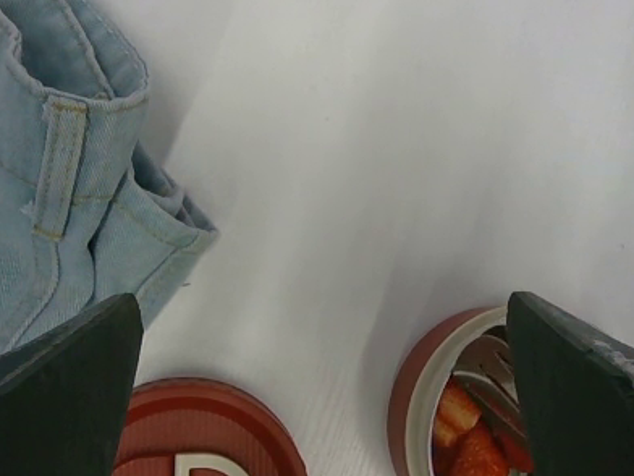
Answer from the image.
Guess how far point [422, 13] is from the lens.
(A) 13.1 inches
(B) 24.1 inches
(A) 13.1 inches

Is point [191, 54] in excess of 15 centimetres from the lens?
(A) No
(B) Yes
(B) Yes

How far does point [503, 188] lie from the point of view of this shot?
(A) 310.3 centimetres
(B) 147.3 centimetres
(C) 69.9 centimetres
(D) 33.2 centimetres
(D) 33.2 centimetres

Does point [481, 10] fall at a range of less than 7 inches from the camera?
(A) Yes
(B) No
(B) No

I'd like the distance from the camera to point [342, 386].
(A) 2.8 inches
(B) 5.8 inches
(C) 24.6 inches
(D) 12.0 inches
(D) 12.0 inches

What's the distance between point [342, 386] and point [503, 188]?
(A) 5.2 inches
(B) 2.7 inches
(A) 5.2 inches

